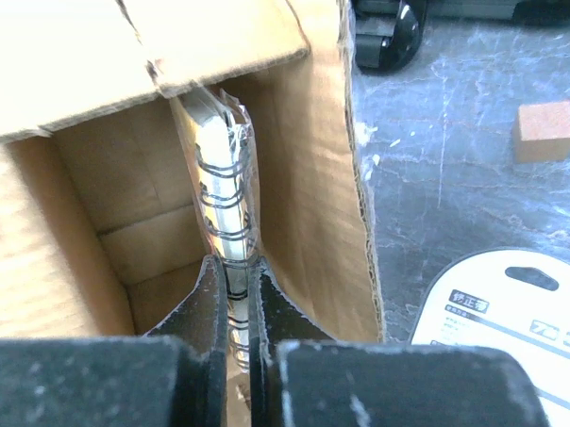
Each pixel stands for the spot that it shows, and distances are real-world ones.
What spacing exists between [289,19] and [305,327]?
0.277 ft

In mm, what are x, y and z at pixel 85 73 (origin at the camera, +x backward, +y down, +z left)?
(-97, -35, 49)

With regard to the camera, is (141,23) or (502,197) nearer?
(141,23)

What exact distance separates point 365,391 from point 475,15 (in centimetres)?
33.1

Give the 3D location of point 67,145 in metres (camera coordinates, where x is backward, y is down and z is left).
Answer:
(-0.201, -0.035, 0.112)

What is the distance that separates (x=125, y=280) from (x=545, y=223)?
25.7 centimetres

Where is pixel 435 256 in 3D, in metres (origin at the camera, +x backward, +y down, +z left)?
(-0.258, 0.027, -0.091)

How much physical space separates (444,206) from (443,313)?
77mm

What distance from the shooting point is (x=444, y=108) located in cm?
29.6

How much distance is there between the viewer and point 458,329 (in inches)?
8.40

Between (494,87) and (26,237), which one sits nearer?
(26,237)

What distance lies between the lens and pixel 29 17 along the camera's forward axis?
0.097 metres

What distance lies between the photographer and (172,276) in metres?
0.269

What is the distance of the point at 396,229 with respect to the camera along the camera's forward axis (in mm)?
272

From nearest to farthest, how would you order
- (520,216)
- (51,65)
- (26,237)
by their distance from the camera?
(51,65)
(26,237)
(520,216)

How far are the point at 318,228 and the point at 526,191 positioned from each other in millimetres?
165

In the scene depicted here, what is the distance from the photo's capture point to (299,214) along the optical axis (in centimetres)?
16.5

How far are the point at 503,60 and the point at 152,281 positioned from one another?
0.284 meters

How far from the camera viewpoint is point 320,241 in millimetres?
160

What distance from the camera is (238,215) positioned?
0.387 ft

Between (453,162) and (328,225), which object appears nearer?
(328,225)

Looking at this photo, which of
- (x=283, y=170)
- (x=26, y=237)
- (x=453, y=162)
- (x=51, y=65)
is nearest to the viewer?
(x=51, y=65)

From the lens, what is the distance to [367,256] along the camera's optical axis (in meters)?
0.141
